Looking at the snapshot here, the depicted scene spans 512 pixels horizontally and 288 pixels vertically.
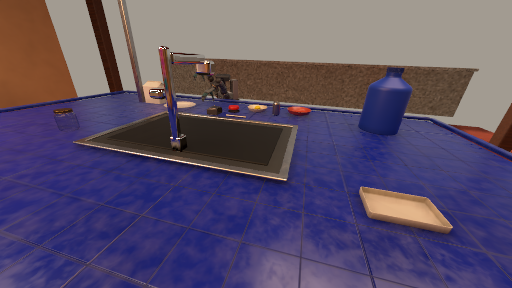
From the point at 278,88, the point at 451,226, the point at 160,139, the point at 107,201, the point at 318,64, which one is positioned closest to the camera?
the point at 451,226

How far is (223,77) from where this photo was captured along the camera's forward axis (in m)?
2.38

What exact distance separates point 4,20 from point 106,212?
17.124ft

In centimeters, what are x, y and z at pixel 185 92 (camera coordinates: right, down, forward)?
(-291.9, -213.2, 778.0)

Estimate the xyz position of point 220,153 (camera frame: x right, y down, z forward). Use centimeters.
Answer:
(-17.7, 4.7, 93.6)

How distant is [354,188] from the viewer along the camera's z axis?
29.28 inches

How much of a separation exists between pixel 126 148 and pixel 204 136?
395 millimetres

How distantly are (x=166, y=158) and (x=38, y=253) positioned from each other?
471mm

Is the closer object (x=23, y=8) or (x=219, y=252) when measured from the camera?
(x=219, y=252)

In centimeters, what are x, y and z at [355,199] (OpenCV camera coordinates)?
(36.2, 20.2, 68.3)

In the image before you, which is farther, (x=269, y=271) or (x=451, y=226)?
(x=451, y=226)

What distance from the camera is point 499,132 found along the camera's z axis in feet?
10.94

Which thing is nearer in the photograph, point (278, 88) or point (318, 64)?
point (318, 64)

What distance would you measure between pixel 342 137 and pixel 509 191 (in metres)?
0.71

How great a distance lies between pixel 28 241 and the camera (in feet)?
1.59

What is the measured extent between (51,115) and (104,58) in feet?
12.92

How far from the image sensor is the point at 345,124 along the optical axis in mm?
1531

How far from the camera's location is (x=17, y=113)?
1.49 meters

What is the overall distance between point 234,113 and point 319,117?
0.77 meters

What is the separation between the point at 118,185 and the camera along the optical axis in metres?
0.71

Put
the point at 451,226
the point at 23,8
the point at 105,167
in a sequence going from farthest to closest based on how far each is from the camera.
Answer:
the point at 23,8 → the point at 105,167 → the point at 451,226

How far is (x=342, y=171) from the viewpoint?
858mm

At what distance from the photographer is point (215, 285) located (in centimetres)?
40.7
